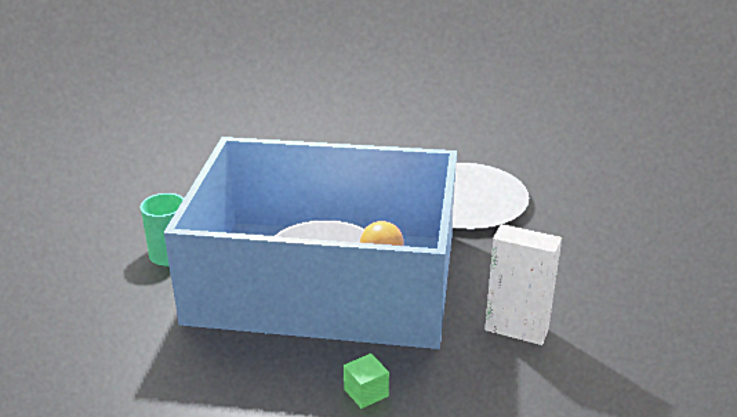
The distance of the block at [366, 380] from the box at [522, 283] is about 0.3 meters.
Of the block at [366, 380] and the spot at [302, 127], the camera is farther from the spot at [302, 127].
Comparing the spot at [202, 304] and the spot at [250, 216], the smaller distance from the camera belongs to the spot at [202, 304].
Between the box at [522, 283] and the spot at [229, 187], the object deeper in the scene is the spot at [229, 187].
